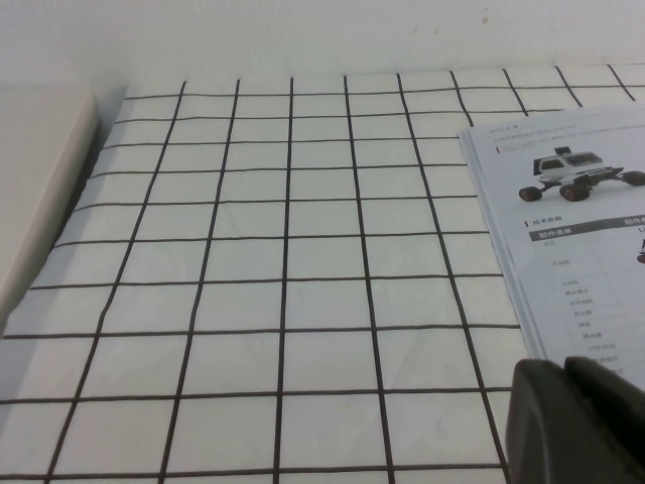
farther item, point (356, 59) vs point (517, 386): Point (356, 59)
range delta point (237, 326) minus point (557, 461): 27 centimetres
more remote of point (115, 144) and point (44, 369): Point (115, 144)
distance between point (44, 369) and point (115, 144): 24 centimetres
